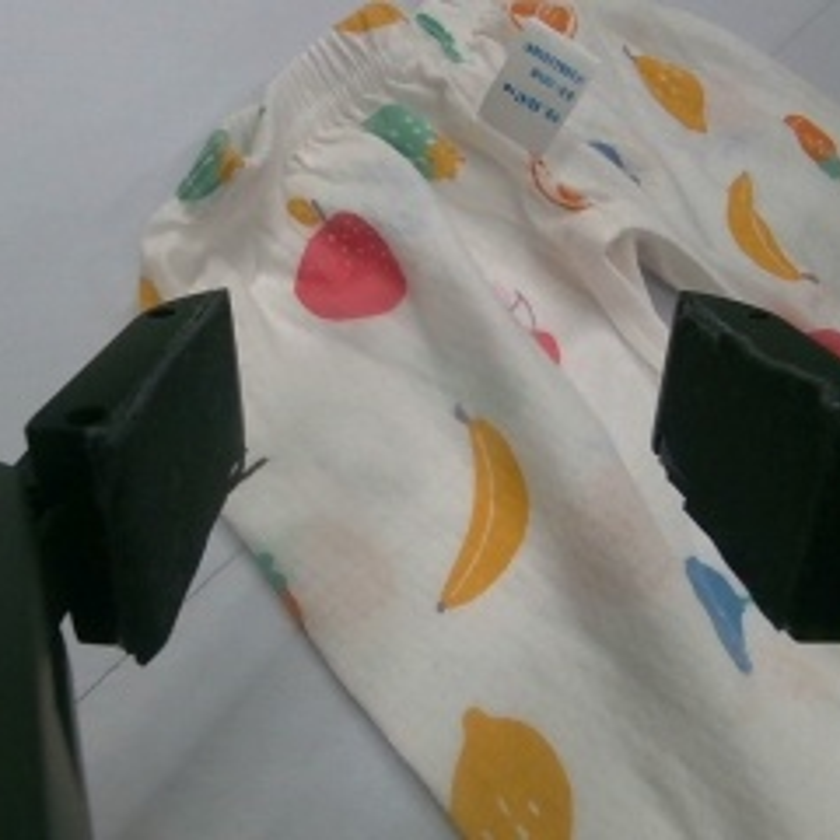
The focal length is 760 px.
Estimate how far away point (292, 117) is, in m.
0.207
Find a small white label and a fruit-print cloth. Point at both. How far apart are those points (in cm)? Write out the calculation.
Small white label: at (533, 96), depth ≈ 19.1 cm
Fruit-print cloth: at (537, 628), depth ≈ 16.6 cm
Gap in the image plane ≈ 12.8 cm
Depth gap = 19.1 − 16.6 = 2.5 cm
Distance = √(gap in the image plane² + depth gap²) = √(12.8² + 2.5²) = 13.0 cm
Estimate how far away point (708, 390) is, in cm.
10.1
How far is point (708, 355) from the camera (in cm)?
10.0
